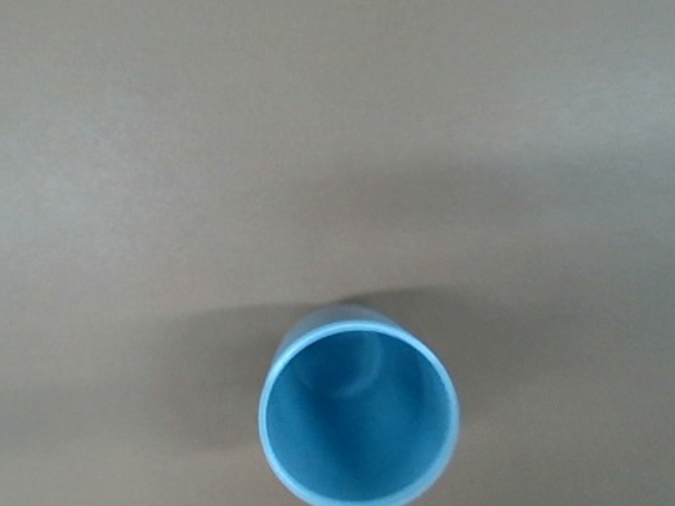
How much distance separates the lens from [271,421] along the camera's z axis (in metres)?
0.255

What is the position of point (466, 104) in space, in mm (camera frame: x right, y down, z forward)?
(64, -74, 338)

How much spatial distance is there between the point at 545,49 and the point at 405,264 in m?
0.126

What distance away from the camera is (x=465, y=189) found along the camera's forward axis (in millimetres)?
342

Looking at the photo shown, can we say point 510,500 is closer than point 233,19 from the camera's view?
No

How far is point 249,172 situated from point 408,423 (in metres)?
0.146

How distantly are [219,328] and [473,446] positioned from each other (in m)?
0.154

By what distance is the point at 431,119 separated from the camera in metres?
0.337

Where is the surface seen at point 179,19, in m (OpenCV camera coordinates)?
(-0.077, -0.114, 0.320)

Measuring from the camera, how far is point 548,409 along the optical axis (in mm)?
357

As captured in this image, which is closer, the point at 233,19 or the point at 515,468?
the point at 233,19

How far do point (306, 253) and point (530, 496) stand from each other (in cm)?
18.6

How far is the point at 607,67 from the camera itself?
34.3cm

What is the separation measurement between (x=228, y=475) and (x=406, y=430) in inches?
4.47

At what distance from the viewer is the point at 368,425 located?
31.7cm

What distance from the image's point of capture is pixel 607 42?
0.342 meters

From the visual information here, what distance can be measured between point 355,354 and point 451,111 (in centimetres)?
13.4

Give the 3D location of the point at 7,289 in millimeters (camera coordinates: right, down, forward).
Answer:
(-172, 19, 323)

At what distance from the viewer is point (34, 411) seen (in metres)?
0.330

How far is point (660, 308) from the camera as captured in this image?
0.358 meters

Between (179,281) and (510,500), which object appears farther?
(510,500)
